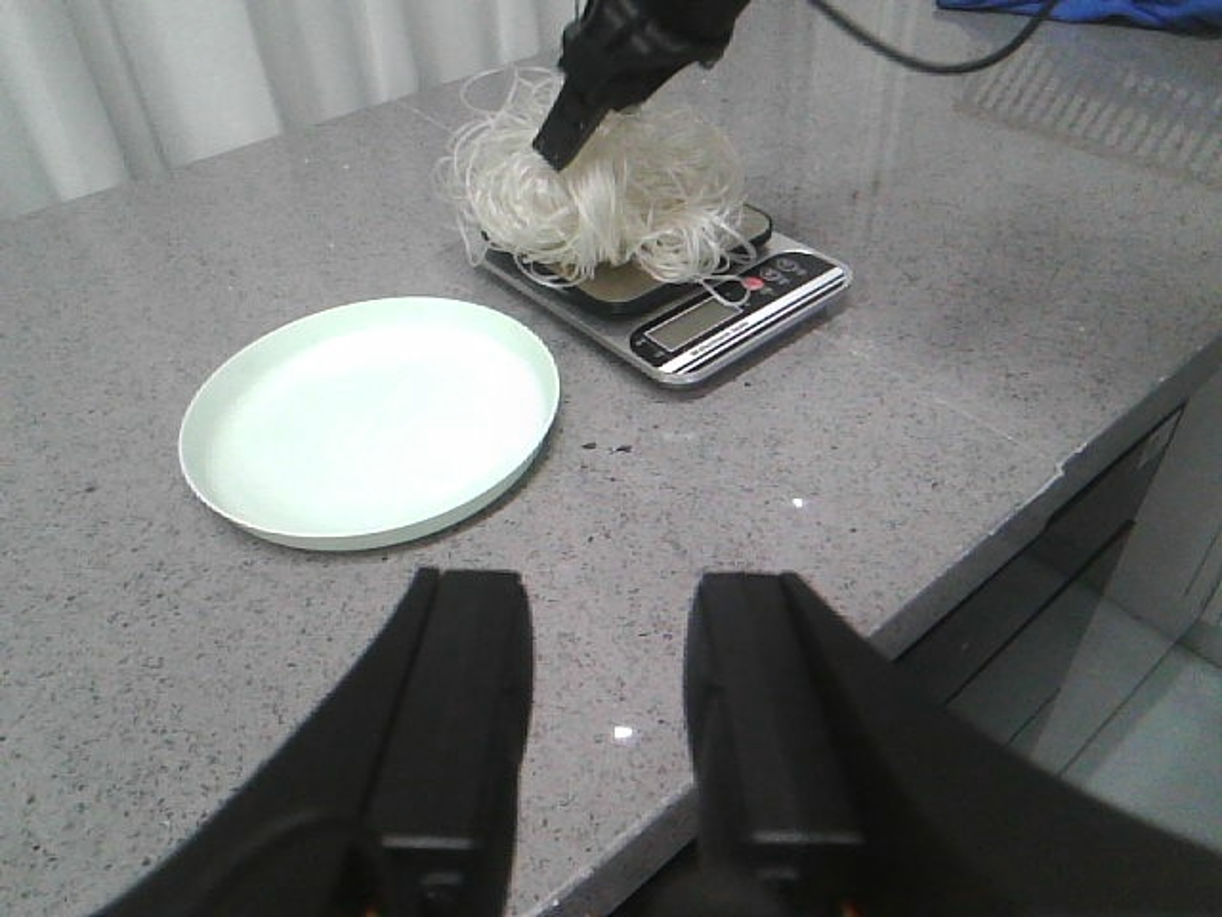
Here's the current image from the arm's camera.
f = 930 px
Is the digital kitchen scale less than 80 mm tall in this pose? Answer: Yes
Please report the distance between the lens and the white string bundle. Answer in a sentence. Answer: It's roughly 504 mm from the lens.
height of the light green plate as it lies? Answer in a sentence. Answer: It's 21 mm tall.
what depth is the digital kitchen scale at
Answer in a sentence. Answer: I'd estimate 492 mm.
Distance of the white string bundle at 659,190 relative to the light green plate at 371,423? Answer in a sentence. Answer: The distance is about 196 mm.
